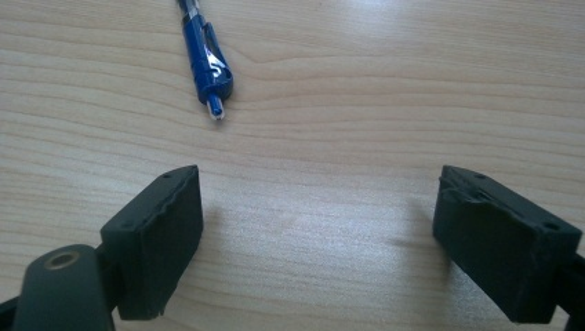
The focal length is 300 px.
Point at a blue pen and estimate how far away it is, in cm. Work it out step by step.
Position in the image: (210, 68)
Edge pixels: (191, 61), (221, 54)
Span in the image = sqrt((221 - 191)^2 + (61 - 54)^2) = 31 px
Actual span: about 1.3 cm
Distance = focal length * actual span / span in the image = 300 * 1.3 / 31 = 12.6 cm
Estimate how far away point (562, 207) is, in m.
0.108
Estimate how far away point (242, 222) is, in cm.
10.5
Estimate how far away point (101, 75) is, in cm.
13.7
